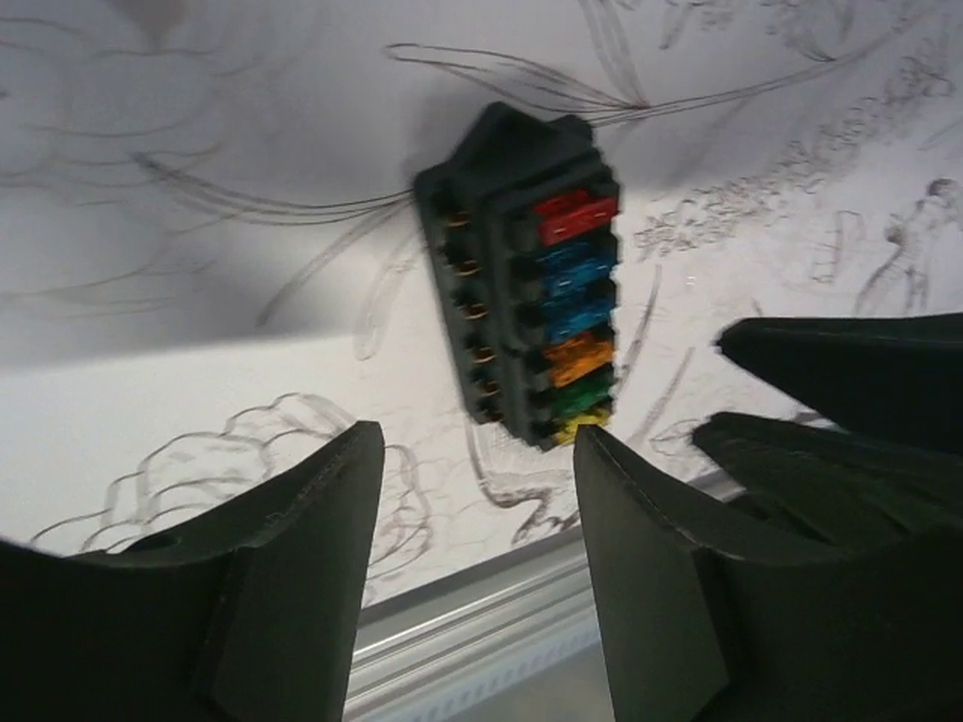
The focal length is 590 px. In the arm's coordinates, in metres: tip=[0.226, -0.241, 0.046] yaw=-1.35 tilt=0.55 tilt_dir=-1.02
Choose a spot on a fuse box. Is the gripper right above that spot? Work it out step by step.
Fuse box: pixel (516, 211)
Going straight down, the gripper lands at: (391, 345)
Error right in the picture ~ 0.024 m
Error up in the picture ~ 0.050 m
Picture right, in the arm's axes = (cos(yaw), sin(yaw)) = (cos(-1.35), sin(-1.35)) = (0.219, -0.976)
Picture up, in the arm's axes = (-sin(yaw), cos(yaw)) = (0.976, 0.219)
Move = error right * picture right + error up * picture up = 0.024 * (0.219, -0.976) + 0.050 * (0.976, 0.219) = (0.054, -0.012) m
Goal = tip + move = (0.226, -0.241) + (0.054, -0.012) = (0.280, -0.253) m
Distance to move = sqrt(0.054**2 + (-0.012)**2) = 0.055 m
Lined up (within 0.02 m)? 0.055 >= 0.02, so no
